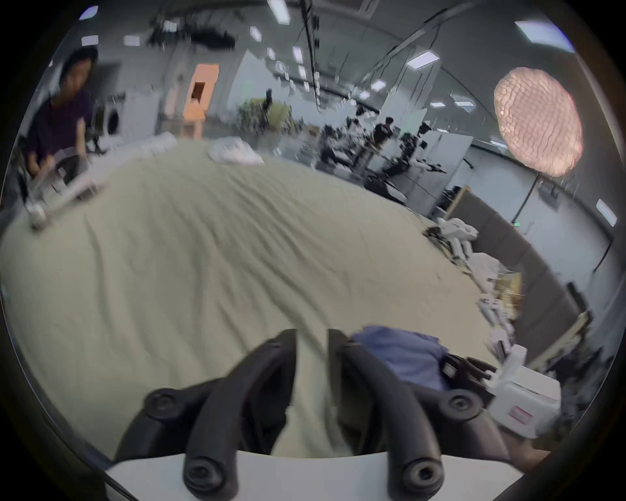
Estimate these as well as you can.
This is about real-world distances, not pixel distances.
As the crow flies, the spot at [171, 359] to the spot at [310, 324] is 7 in.
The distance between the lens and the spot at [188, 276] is 9 in.
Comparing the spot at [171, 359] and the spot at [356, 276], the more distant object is the spot at [356, 276].
